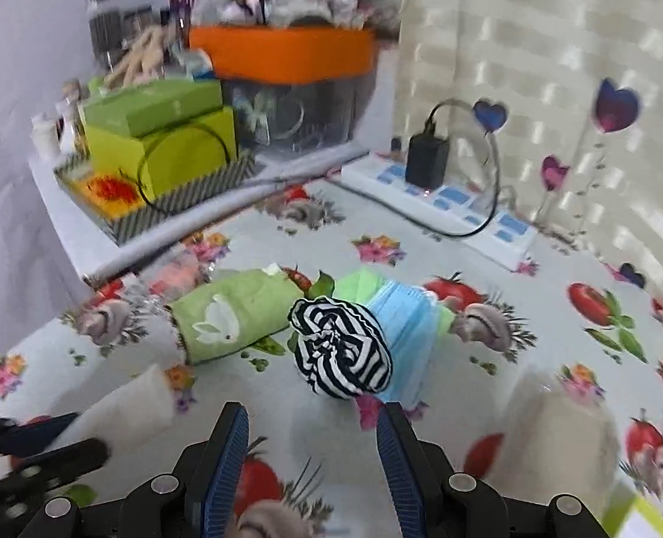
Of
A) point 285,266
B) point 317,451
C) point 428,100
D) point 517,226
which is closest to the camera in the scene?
point 317,451

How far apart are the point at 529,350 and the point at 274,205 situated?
32.6cm

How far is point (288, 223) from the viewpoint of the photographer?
0.418 meters

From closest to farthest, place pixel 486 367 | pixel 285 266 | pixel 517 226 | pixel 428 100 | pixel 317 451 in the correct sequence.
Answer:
1. pixel 317 451
2. pixel 486 367
3. pixel 285 266
4. pixel 517 226
5. pixel 428 100

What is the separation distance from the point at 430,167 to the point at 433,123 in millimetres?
57

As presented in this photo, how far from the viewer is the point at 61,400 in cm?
22.9

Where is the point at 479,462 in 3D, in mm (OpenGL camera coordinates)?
(105, -129, -215)

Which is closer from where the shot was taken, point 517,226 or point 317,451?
point 317,451

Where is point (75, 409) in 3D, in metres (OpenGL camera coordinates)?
(-0.203, -0.105, -0.225)

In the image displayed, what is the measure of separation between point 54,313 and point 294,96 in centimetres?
99.9

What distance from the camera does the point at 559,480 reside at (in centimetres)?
14.5

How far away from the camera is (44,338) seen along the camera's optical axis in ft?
0.904

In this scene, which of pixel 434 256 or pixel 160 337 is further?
pixel 434 256

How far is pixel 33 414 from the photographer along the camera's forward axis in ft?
0.706

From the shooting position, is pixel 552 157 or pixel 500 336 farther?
pixel 552 157

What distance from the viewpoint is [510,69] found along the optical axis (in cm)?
37.5

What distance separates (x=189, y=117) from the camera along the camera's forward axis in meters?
0.443

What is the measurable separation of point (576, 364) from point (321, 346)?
0.799 feet

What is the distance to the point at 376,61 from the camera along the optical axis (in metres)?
0.533

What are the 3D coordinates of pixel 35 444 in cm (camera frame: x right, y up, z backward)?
(-16.4, -9.1, -13.8)

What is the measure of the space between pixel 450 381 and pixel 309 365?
0.111 meters

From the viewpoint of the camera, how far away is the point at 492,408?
0.249 metres

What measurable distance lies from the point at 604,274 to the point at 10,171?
4.220 ft
